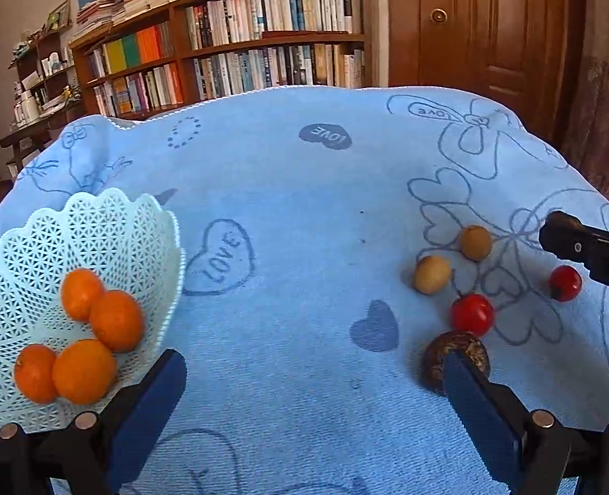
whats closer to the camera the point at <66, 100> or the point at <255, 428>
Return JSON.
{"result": "point at <255, 428>"}
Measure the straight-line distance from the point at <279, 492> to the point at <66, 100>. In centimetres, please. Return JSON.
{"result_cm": 220.9}
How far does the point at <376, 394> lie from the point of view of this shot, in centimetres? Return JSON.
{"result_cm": 15.6}
